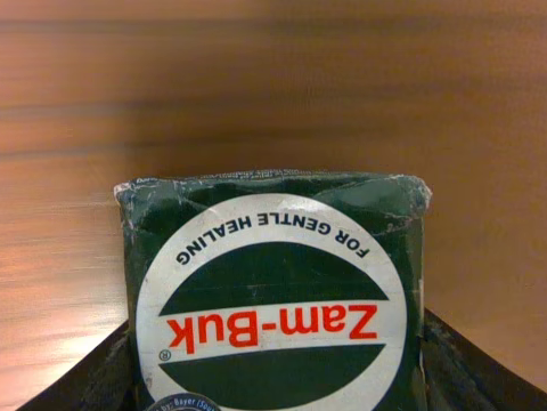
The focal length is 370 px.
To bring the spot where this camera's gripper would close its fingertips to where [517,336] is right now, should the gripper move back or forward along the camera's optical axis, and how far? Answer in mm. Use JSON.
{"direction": "forward", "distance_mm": 21}

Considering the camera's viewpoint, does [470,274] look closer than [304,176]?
No

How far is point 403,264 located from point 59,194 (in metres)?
0.08

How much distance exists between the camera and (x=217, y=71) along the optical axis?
0.09 m

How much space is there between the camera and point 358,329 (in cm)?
7.6

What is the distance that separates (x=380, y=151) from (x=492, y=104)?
0.04 m

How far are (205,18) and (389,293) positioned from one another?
7.7 centimetres

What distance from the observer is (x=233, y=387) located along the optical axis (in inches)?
2.89

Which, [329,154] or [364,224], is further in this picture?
[329,154]

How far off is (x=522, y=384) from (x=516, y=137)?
0.243ft

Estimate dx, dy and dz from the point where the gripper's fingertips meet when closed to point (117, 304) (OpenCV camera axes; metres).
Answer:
(-0.039, -0.008, 0.002)

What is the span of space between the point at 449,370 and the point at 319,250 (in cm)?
3.3

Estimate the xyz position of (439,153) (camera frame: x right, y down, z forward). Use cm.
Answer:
(4.6, -1.5, 10.4)

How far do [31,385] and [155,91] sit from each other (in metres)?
0.08

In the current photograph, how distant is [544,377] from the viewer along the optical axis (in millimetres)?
119

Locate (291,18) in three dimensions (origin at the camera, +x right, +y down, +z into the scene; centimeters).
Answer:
(0.4, -4.7, 9.4)

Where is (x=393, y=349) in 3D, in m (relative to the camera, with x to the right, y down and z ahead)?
(0.025, 0.030, 0.076)

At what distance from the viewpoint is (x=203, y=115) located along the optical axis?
0.308 ft

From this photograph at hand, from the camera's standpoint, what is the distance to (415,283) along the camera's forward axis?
0.256 ft

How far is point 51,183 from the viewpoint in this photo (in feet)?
0.30

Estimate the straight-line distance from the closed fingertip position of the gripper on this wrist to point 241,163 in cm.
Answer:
4.6

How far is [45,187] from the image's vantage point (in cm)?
9.1

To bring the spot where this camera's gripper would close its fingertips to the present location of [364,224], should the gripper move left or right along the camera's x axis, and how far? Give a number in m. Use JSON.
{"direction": "right", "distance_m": 0.020}

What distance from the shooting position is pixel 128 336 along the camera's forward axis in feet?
0.26

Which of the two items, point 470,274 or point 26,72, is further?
point 470,274
